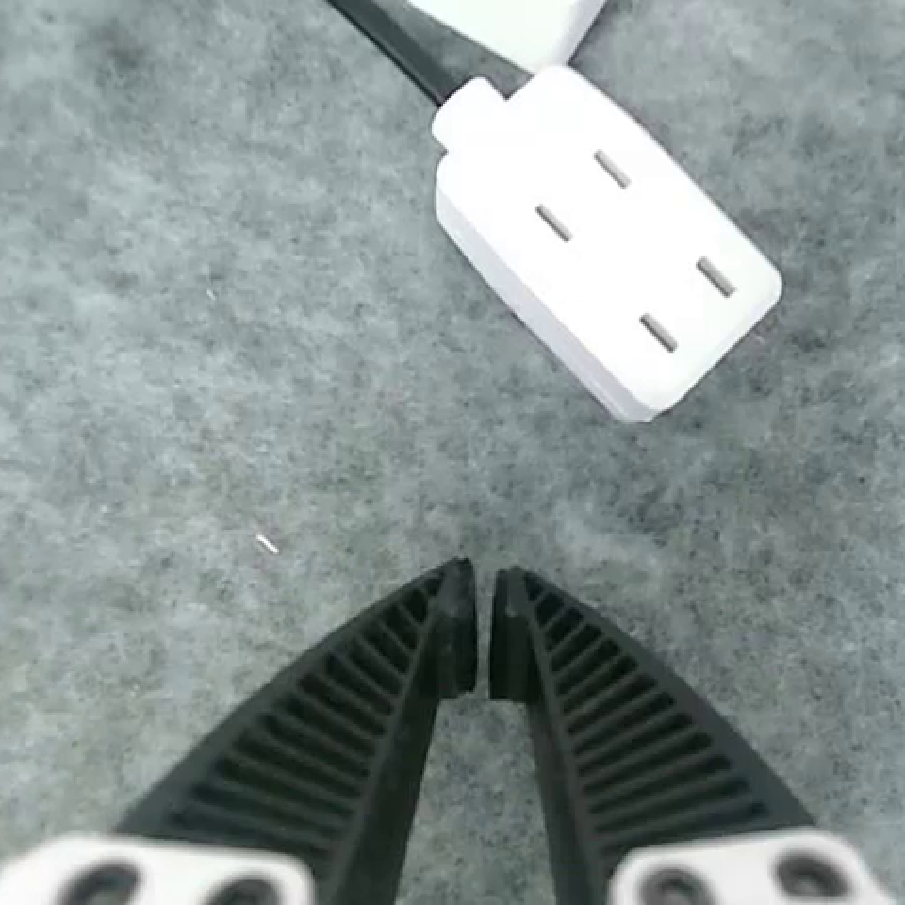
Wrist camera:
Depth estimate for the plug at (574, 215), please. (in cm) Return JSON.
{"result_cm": 12.6}

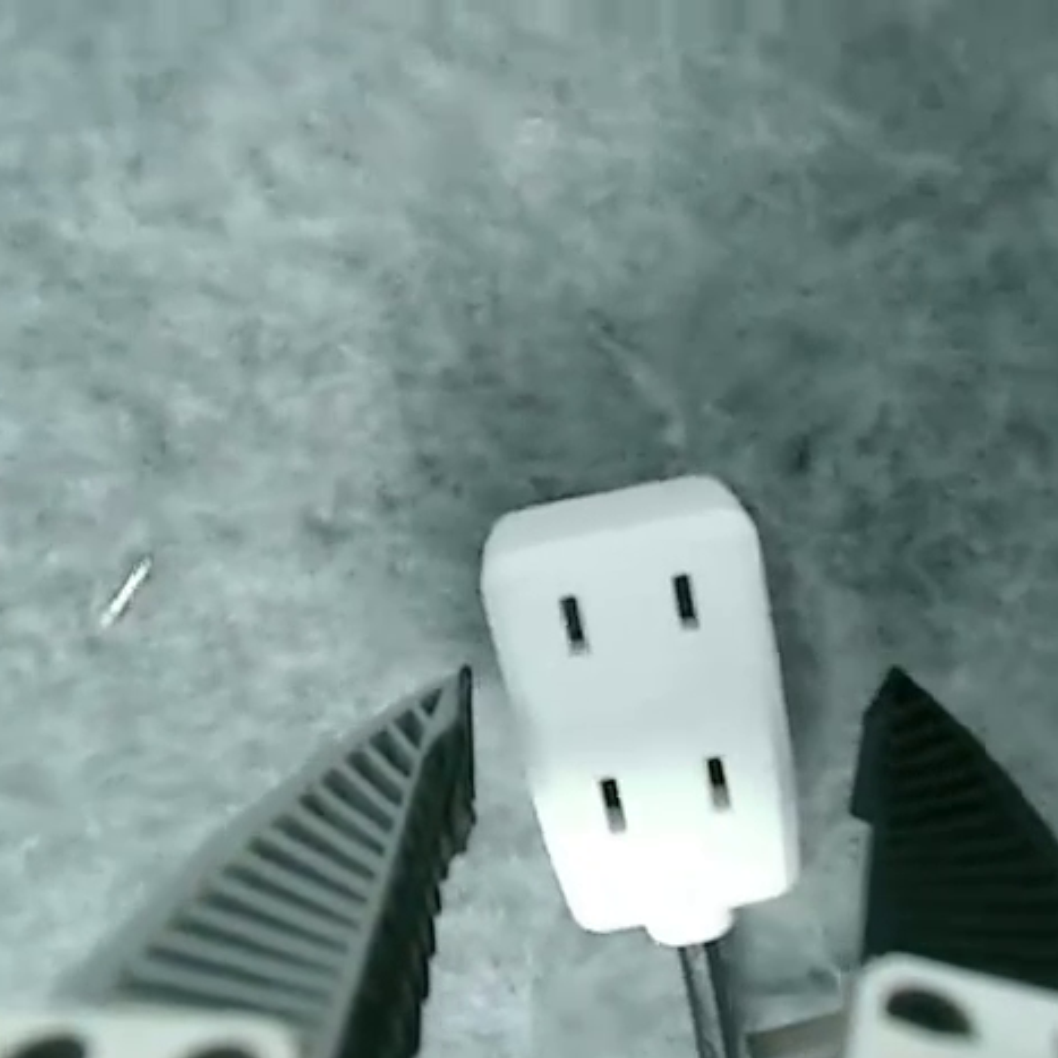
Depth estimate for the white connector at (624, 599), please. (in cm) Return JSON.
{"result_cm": 11.0}

